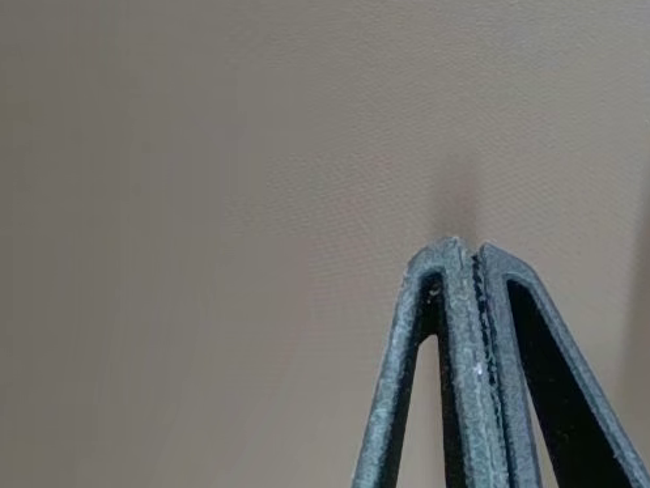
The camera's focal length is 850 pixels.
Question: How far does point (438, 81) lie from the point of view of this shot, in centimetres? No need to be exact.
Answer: 43 cm

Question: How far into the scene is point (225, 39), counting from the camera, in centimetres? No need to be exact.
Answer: 43 cm

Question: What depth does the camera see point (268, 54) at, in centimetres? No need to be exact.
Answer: 43 cm

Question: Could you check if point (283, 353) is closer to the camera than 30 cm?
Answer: nope

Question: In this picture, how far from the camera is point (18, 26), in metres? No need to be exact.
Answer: 0.43 m

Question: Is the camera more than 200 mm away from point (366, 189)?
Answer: yep

